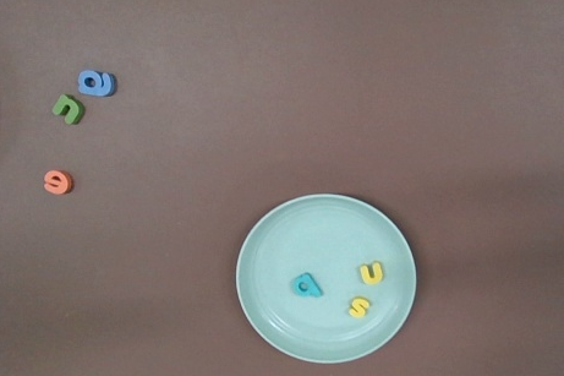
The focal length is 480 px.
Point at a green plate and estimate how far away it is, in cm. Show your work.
Position in the image: (313, 330)
Opposite edges: (235, 278), (416, 278)
Span in pixels = 416 - 235 = 181 px
True span ≈ 19.9 cm
Distance = focal length * true span / span in pixels = 480 * 19.9 / 181 = 52.8 cm
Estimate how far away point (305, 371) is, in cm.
58.5
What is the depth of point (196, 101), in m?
0.49
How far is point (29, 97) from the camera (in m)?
0.49
